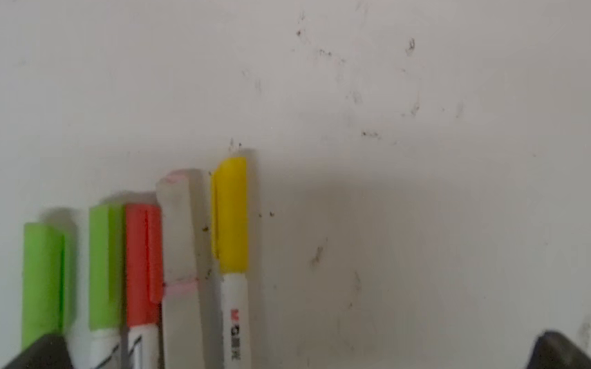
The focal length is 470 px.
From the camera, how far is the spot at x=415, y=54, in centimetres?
24.4 cm
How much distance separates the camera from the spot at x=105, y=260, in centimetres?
18.0 cm
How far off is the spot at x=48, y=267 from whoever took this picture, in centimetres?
17.5 cm
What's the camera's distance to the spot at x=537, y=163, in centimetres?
23.9 cm
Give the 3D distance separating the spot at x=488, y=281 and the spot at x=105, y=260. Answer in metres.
0.161 m
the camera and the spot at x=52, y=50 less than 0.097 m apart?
no
